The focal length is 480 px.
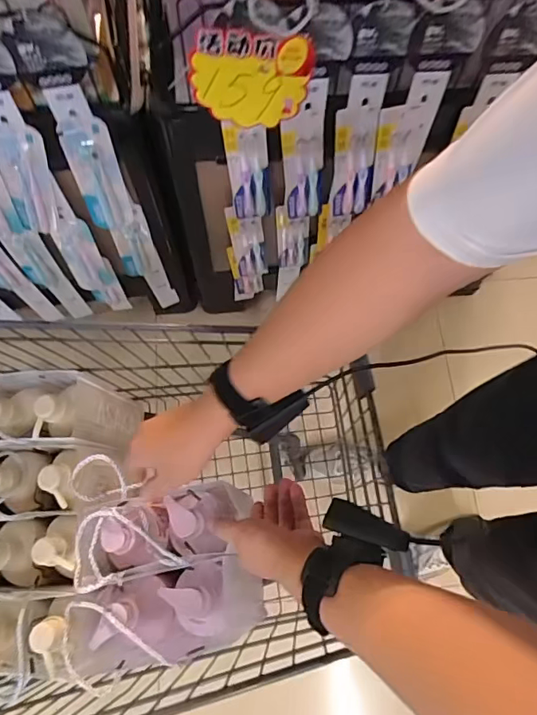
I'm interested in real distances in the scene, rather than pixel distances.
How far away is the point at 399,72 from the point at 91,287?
77.1 cm

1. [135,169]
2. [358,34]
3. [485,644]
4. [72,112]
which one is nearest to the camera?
[485,644]

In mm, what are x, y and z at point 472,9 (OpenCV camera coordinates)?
(255, -437, 607)

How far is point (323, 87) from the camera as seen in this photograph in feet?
2.26

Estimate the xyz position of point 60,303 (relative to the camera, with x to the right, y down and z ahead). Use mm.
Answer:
(-545, -141, 1267)

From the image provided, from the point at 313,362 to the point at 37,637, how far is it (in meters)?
0.42

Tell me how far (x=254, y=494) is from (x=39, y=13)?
715 mm

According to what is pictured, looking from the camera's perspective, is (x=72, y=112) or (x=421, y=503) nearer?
(x=72, y=112)

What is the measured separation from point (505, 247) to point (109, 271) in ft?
3.12

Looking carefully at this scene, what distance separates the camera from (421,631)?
1.026 feet

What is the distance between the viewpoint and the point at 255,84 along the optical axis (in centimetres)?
66.8

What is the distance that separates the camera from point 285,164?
2.676 ft

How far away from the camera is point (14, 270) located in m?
1.07

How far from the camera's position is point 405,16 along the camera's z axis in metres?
0.61

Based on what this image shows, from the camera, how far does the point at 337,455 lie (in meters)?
0.78

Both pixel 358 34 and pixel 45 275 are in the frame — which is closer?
pixel 358 34

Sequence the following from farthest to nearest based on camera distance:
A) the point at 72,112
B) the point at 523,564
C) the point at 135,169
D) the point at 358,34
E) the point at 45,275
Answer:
the point at 45,275
the point at 135,169
the point at 72,112
the point at 358,34
the point at 523,564

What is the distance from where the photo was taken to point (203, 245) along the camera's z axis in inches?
46.39

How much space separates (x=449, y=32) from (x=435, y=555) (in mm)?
1002

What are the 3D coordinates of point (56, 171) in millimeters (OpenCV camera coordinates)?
(-353, -310, 807)

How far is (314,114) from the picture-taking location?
719mm

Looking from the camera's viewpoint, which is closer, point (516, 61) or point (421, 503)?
point (516, 61)

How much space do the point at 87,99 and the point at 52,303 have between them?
2.224 feet
